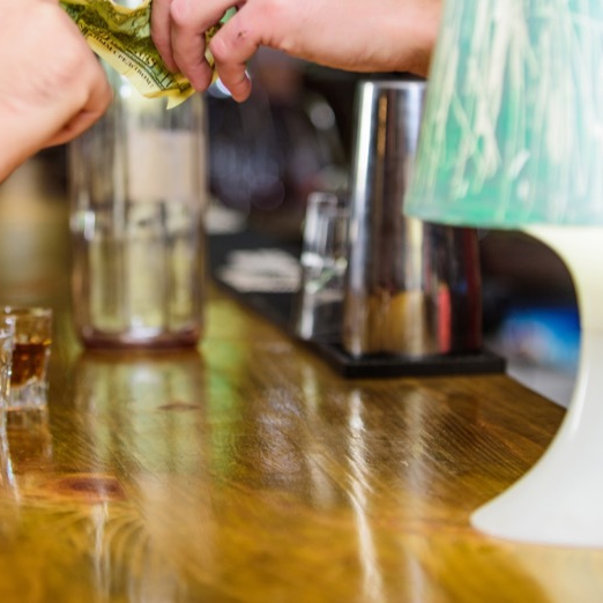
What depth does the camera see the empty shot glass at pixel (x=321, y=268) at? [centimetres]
approximately 158.4 centimetres

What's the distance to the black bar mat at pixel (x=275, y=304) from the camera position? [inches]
approximately 69.5 inches

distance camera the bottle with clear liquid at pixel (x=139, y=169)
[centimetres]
approximately 160.3 centimetres

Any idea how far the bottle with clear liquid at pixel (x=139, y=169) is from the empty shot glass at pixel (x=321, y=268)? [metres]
approximately 0.127 metres

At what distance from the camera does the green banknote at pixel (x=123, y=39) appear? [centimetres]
approximately 139.8 centimetres

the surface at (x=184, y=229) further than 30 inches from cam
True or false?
true

